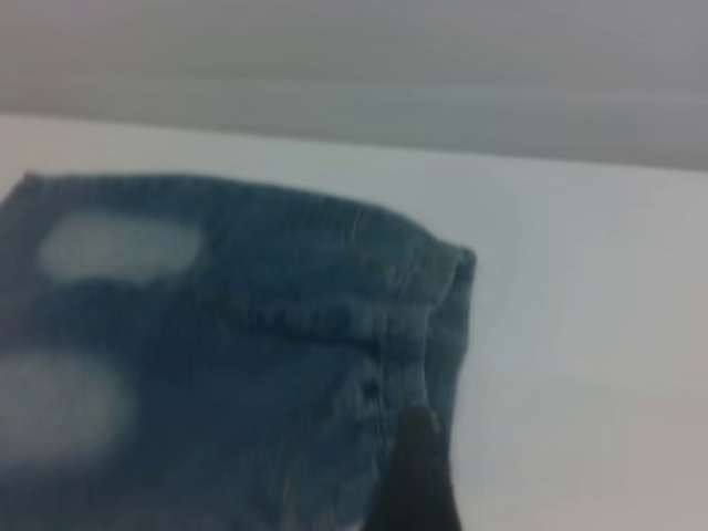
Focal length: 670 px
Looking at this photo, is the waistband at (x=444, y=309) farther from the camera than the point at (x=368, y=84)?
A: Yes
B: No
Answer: B
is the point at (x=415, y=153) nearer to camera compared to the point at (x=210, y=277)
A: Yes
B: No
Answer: B
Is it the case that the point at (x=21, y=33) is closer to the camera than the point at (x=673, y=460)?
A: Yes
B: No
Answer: B
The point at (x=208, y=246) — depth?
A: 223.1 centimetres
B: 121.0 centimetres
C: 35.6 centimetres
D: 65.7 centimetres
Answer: D
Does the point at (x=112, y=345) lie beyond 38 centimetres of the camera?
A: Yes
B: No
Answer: A
